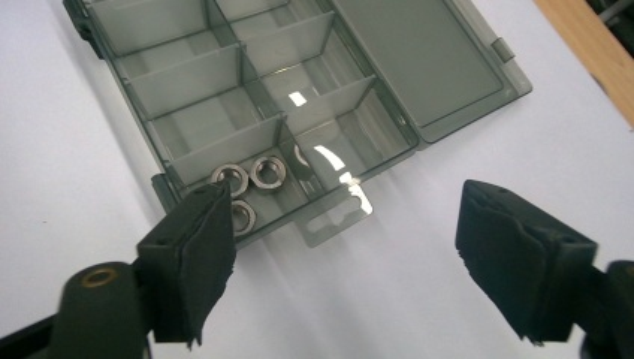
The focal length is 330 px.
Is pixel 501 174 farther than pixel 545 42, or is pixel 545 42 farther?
pixel 545 42

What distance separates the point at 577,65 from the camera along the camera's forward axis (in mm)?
290

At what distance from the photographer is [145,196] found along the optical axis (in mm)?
185

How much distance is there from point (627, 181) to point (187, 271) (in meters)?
0.344

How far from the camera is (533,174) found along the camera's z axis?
248 mm

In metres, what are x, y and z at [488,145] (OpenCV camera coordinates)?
(0.131, -0.025, 0.246)

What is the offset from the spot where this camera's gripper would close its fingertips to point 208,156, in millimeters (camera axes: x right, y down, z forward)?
(-65, -18, 56)

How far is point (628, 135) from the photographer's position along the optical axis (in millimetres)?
279

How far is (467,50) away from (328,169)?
157 mm

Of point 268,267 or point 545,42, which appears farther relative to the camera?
point 545,42

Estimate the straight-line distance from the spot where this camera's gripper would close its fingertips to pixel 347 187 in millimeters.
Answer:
59

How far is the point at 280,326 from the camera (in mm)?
181

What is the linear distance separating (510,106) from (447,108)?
0.206 ft

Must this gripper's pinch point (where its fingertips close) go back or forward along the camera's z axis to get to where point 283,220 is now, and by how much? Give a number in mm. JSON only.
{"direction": "forward", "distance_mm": 46}

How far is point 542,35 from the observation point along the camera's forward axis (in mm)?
291

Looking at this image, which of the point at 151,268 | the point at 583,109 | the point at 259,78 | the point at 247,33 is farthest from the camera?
the point at 583,109

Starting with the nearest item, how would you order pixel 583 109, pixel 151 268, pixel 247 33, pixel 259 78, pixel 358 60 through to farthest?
pixel 151 268 < pixel 259 78 < pixel 358 60 < pixel 247 33 < pixel 583 109

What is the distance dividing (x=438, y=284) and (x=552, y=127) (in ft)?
0.554

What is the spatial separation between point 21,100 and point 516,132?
13.19 inches

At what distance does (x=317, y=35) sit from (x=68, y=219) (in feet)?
0.593

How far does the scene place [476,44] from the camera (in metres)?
0.261

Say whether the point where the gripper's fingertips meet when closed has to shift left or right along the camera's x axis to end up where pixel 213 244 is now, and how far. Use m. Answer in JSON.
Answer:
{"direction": "left", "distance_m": 0.034}

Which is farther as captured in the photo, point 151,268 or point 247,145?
point 247,145

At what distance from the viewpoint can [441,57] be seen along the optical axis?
0.254 m

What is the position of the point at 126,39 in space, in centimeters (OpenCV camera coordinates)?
(-11.5, -8.4, 19.5)

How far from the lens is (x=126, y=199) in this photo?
0.182 meters

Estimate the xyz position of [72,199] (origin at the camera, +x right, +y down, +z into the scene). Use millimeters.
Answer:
(-134, 11, 177)
